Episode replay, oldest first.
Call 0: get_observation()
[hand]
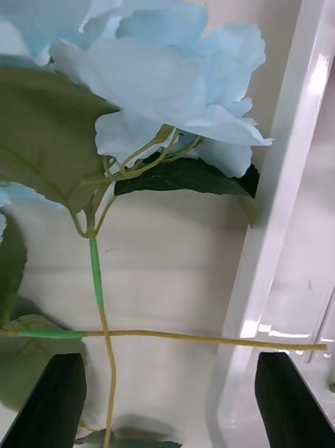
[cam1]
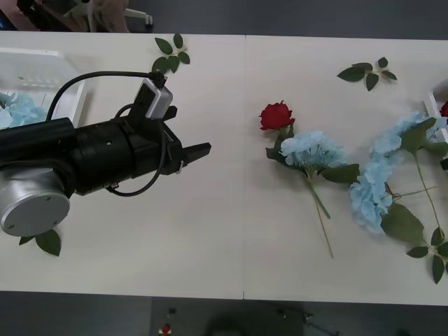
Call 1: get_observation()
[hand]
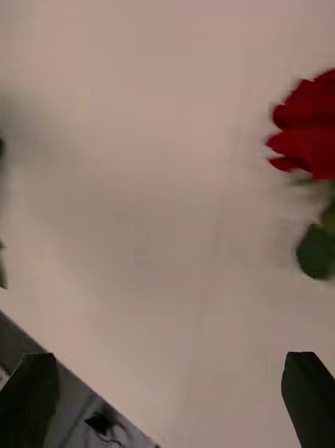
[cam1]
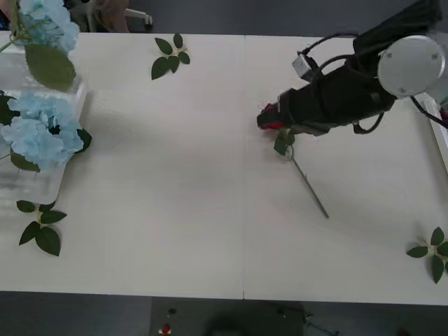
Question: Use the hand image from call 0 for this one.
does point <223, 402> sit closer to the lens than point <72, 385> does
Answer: no

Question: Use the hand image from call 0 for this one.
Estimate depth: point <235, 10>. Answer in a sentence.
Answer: The distance from the camera to point <235, 10> comes out to 16.2 cm.

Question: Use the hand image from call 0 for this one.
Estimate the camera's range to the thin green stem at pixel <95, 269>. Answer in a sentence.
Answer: The z-distance from the camera to the thin green stem at pixel <95, 269> is 20.8 cm.

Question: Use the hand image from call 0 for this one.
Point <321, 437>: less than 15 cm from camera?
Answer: yes

